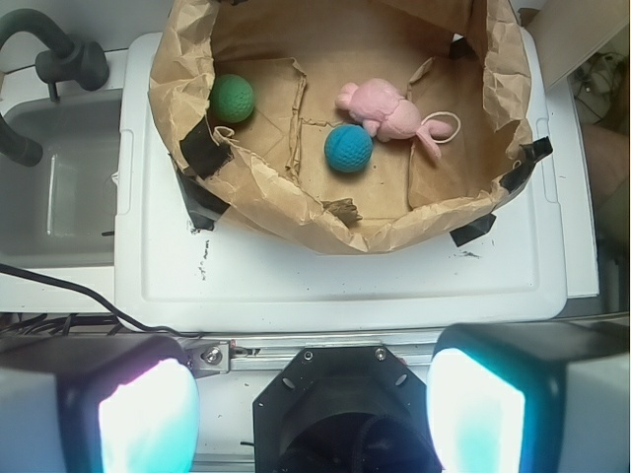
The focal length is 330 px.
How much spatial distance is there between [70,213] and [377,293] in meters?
0.381

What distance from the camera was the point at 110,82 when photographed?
338 mm

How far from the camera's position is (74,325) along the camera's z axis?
306 millimetres

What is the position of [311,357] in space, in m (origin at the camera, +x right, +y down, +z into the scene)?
(0.009, 0.097, 0.270)

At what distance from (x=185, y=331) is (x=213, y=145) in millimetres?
188

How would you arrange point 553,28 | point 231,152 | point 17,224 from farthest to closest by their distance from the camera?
point 17,224 → point 553,28 → point 231,152

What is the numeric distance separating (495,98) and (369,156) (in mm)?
103

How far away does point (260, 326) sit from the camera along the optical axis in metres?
0.292

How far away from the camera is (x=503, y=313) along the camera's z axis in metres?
0.289

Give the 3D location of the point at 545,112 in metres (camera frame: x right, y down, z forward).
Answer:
(0.247, -0.129, 0.306)

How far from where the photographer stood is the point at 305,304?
293mm

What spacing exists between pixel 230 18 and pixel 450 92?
0.691ft

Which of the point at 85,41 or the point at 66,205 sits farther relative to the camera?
the point at 66,205

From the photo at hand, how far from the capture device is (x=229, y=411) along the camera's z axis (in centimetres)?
28.7

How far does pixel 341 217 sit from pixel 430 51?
0.189 meters

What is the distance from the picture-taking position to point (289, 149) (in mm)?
302

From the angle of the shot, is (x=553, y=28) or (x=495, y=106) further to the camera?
(x=553, y=28)

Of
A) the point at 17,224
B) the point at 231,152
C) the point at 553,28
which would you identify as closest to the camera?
the point at 231,152

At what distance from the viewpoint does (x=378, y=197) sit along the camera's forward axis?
30.2 centimetres

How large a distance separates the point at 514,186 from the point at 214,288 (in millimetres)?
244

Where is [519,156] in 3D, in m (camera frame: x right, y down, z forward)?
(0.128, -0.050, 0.182)

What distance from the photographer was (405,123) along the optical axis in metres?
0.270

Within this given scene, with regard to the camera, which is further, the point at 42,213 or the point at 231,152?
the point at 42,213
